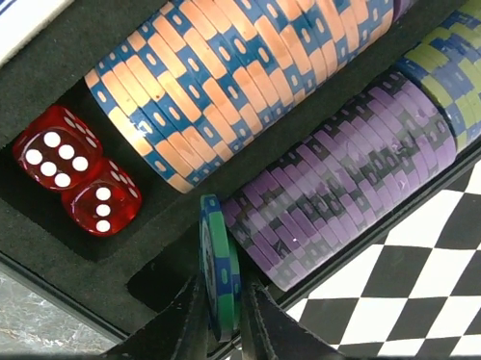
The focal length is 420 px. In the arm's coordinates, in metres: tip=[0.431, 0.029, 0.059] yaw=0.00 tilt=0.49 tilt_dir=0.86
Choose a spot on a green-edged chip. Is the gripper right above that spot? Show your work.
Green-edged chip: pixel (219, 260)
Where the gripper would land: (190, 220)
Offset right in the picture ≈ -0.011 m, after correcting for the viewing angle (in raw pixels, the point is right of the landing spot)
Offset up in the picture ≈ 0.027 m, after correcting for the viewing angle (in raw pixels, the point is below the landing spot)
Picture right, in the arm's axes = (cos(yaw), sin(yaw)) = (cos(0.00), sin(0.00)) = (1.000, 0.000)
Picture up, in the arm's axes = (-sin(yaw), cos(yaw)) = (0.000, 1.000)
Move = offset right × picture right + offset up × picture up = -0.011 × (1.000, 0.000) + 0.027 × (0.000, 1.000) = (-0.011, 0.027) m
Target = tip + move = (0.431, 0.029) + (-0.011, 0.027) = (0.420, 0.056) m
Distance to move = √((-0.011)² + 0.027²) = 0.029 m
Lined up (within 0.02 m)? 0.029 ≥ 0.02, so no
